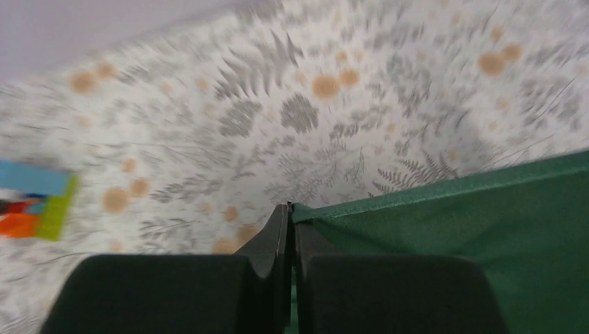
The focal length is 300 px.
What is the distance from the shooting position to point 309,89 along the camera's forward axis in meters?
0.46

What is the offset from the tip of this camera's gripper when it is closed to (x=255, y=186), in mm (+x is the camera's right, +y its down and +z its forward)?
(-55, 5, 282)

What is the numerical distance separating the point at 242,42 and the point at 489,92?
1.276 ft

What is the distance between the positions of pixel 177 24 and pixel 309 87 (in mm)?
237

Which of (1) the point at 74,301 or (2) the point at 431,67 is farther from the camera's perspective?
(2) the point at 431,67

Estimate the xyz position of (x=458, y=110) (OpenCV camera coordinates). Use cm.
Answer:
(24.5, -9.0, 44.7)

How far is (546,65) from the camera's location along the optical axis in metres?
0.46

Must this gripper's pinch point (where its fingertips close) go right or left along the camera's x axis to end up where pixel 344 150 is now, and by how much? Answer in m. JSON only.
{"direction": "right", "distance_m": 0.074}

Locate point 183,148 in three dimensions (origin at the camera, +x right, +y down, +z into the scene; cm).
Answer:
(-16.7, -3.2, 44.3)

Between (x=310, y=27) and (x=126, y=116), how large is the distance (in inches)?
12.56

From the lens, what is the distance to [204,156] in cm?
44.0

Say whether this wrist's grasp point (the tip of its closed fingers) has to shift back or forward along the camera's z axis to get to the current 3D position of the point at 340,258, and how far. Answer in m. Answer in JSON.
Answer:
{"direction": "back", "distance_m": 0.115}

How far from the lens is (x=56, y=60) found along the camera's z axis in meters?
0.46

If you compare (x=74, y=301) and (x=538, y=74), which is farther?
(x=538, y=74)

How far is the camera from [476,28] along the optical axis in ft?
1.54

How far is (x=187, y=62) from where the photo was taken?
18.39 inches

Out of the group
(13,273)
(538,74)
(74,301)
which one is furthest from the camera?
(538,74)

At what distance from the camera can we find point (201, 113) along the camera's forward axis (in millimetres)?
452

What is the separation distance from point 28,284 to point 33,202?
0.12 meters

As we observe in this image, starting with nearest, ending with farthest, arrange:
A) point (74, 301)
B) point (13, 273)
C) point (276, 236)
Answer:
point (74, 301), point (276, 236), point (13, 273)

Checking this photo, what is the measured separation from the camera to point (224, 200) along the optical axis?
1.406ft

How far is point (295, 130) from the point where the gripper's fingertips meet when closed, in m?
0.31

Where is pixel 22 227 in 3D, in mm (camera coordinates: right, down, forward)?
(-371, 78, 401)

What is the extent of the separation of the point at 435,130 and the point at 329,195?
0.608ft

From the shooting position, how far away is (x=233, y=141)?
0.44 meters

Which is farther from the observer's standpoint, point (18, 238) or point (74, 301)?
point (18, 238)
